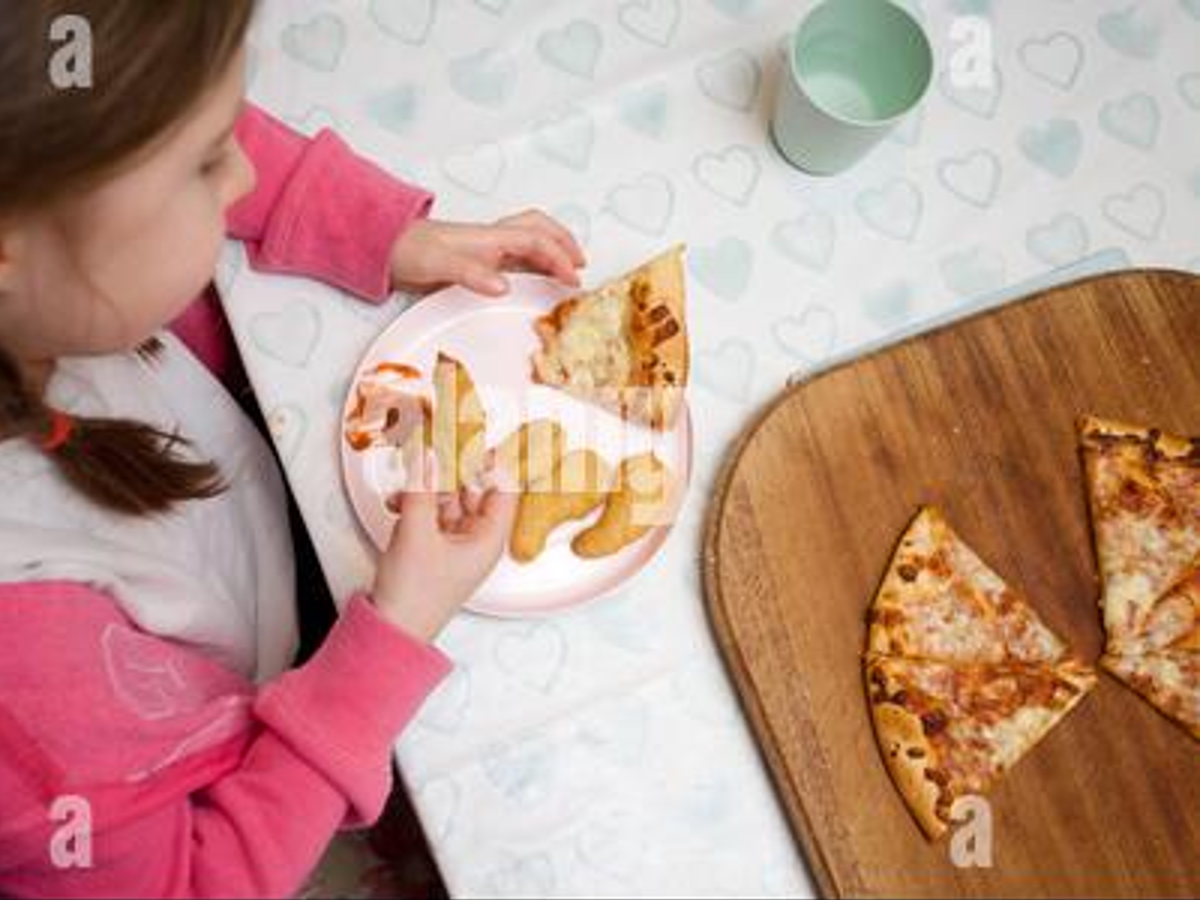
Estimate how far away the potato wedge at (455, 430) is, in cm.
86.0
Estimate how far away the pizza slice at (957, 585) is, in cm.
85.7
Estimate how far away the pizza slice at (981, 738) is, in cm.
82.6
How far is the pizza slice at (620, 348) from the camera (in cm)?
88.4
